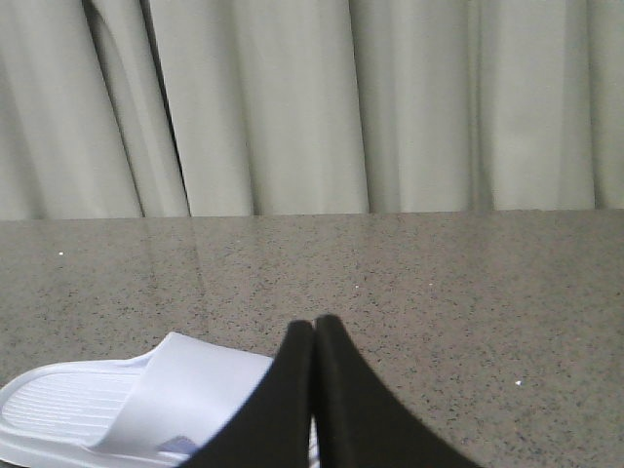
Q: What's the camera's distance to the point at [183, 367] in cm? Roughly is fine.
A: 30 centimetres.
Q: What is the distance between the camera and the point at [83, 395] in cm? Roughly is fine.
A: 33 centimetres.
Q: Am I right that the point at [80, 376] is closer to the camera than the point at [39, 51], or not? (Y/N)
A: Y.
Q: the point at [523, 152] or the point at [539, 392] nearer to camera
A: The point at [539, 392].
